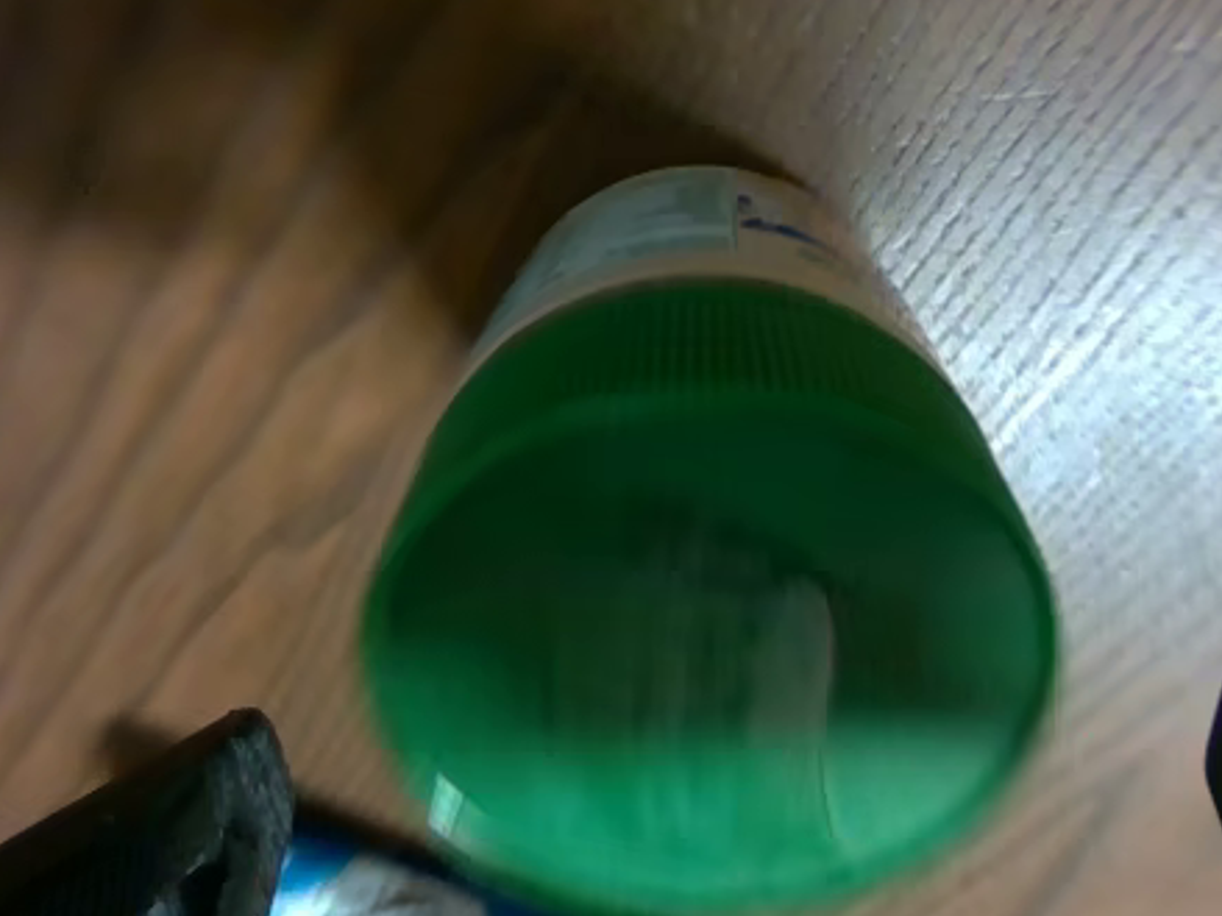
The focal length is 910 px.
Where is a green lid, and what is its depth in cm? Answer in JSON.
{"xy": [716, 633], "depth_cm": 7.9}
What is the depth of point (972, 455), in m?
0.079
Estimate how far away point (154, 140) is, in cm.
14.0
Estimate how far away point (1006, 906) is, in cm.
23.6
